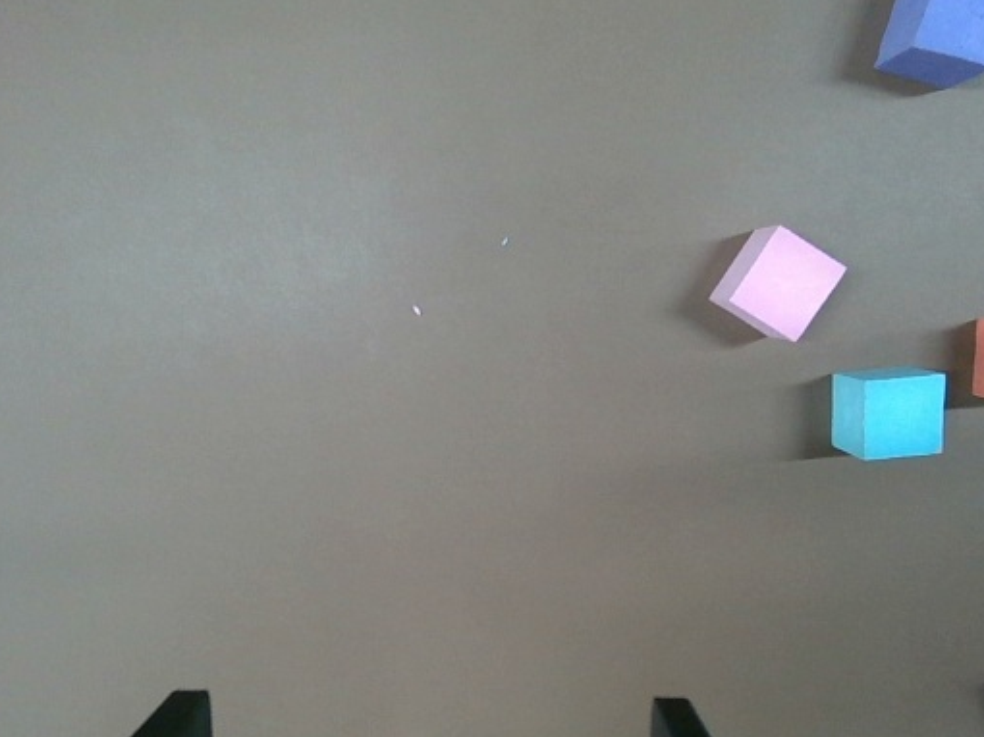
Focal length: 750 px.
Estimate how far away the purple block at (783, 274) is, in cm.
52.0
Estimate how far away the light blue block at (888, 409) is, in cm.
56.5
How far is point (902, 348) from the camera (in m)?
0.605
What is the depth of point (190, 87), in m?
0.582
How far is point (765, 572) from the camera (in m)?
0.649
